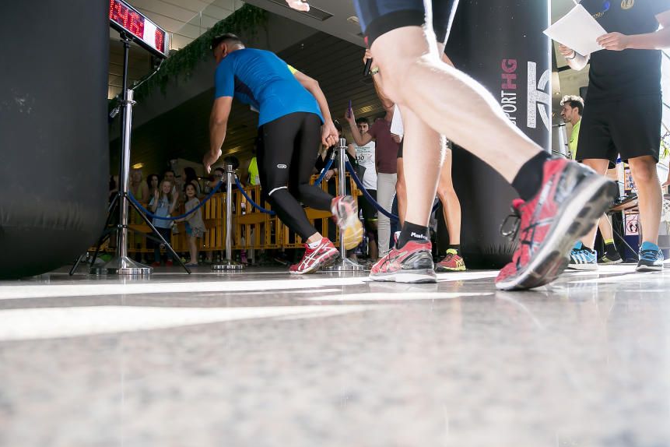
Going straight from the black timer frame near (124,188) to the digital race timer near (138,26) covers 1.16 m.
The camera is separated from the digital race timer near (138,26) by 4.80 m.
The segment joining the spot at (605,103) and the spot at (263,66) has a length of 2.28 m.
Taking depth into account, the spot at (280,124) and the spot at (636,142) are 2.27 m apart.
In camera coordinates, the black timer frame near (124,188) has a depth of 4.78 m.
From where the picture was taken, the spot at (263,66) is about 4.60 m away.
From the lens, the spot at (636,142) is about 4.18 m away.
